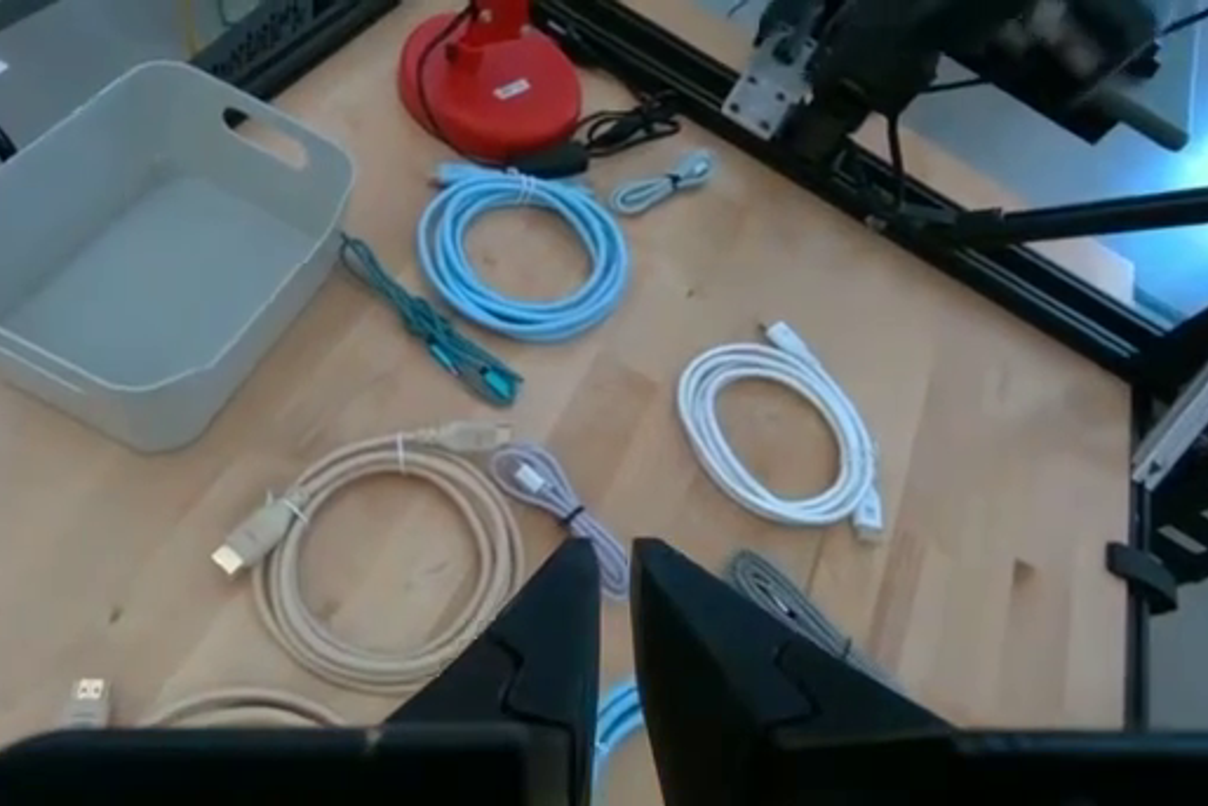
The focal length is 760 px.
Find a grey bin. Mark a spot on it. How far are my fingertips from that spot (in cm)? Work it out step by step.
Where the fingertips would meet: pixel (609, 564), depth ≈ 11.0 cm
Grey bin: pixel (123, 262), depth ≈ 45.3 cm
Ahead = object depth − fingertip depth = 45.3 − 11.0 = 34.3 cm
Right of the fingertips ≈ -25.9 cm
Down from the fingertips ≈ -12.0 cm
Total distance = √(ahead² + right² + down²) = √(34.3² + (-25.9)² + (-12.0)²) = 44.6 cm
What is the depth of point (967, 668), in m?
0.483
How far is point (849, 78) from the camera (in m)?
0.607
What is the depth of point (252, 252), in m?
0.481
